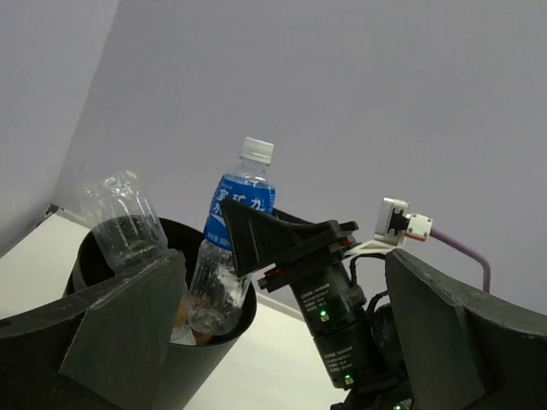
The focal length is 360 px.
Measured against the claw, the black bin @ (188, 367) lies left.
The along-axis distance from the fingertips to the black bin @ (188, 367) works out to 2 cm.
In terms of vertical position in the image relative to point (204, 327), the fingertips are further up.
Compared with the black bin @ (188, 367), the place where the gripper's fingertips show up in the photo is higher.
